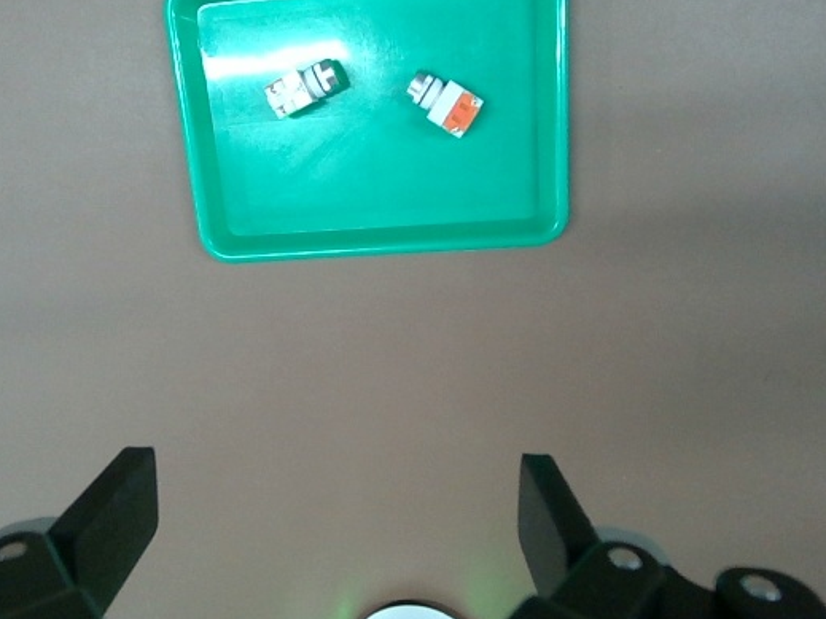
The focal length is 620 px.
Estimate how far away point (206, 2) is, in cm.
53.6
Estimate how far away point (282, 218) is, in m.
0.59
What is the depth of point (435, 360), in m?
0.61
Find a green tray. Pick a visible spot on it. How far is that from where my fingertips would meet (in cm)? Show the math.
Where the fingertips would meet: pixel (338, 489), depth ≈ 16.4 cm
Green tray: pixel (357, 177), depth ≈ 57.2 cm
Forward = object depth − fingertip depth = 57.2 − 16.4 = 40.8 cm
Right of the fingertips ≈ -0.8 cm
Down from the fingertips ≈ -13.6 cm
Total distance = √(forward² + right² + down²) = √(40.8² + (-0.8)² + (-13.6)²) = 43.0 cm
